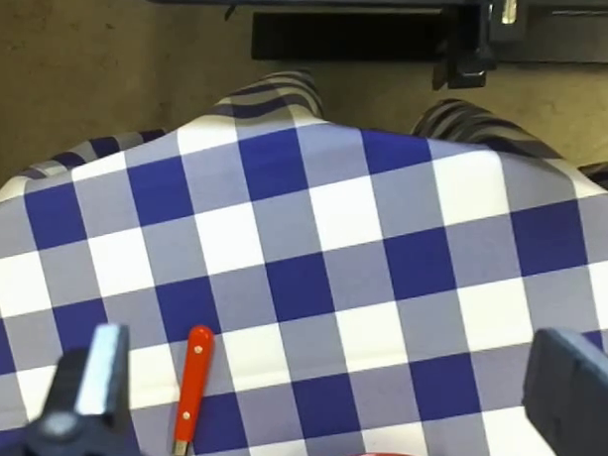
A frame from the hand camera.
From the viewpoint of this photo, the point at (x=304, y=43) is 1.1 m away.
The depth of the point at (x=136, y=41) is 1.2 m.
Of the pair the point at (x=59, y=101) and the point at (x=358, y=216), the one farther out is the point at (x=59, y=101).
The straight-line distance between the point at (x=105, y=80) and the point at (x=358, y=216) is 0.8 m.
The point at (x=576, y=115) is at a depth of 1.2 m.
